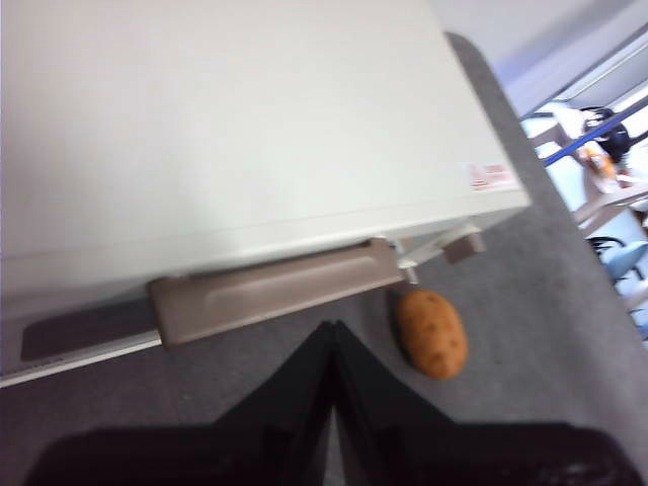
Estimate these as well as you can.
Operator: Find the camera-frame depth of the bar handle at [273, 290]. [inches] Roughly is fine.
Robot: Looks like 8 inches.
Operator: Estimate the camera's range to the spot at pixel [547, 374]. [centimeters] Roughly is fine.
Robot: The depth is 60 centimeters.
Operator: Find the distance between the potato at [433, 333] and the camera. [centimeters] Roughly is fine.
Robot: The camera is 45 centimeters from the potato at [433, 333].
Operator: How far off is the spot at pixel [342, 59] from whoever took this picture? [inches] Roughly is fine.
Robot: The depth is 11 inches.
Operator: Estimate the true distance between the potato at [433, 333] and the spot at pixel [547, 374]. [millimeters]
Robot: Around 250 millimeters, point to point.
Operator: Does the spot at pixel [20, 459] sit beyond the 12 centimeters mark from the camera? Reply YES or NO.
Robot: YES
